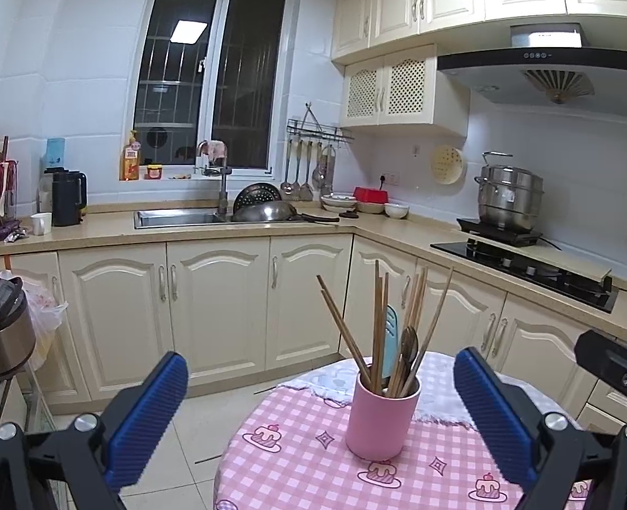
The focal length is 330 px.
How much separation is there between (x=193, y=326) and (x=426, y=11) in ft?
5.870

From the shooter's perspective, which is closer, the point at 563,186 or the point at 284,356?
the point at 563,186

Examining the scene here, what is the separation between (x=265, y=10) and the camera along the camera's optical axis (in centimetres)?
161.4

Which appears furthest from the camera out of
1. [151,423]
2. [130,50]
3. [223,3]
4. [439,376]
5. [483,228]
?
[223,3]

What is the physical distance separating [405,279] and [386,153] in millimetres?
1133

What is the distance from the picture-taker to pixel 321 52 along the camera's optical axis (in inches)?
71.06

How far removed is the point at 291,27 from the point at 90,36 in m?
1.214

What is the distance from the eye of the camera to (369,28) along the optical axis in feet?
4.952

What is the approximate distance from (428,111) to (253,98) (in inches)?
40.29

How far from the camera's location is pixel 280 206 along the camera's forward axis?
1519 mm

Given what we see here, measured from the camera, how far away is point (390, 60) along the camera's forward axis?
156.3 centimetres

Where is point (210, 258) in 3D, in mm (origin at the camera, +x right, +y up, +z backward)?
(-401, -11, -1225)

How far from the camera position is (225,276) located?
1282mm

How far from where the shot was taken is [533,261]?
0.943m

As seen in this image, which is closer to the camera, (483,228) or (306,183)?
(483,228)

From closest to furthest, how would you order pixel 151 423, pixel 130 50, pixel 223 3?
pixel 151 423, pixel 130 50, pixel 223 3

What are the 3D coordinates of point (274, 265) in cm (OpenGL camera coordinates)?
(-16.5, -4.5, -139.1)

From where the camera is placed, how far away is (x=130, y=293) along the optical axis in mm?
1085

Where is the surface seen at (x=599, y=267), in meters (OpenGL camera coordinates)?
(1.142, -0.042, -0.927)

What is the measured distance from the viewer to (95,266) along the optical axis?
3.239 ft

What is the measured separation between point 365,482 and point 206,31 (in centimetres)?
208.2

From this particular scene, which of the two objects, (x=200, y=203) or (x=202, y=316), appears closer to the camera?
(x=202, y=316)

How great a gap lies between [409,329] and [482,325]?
761mm
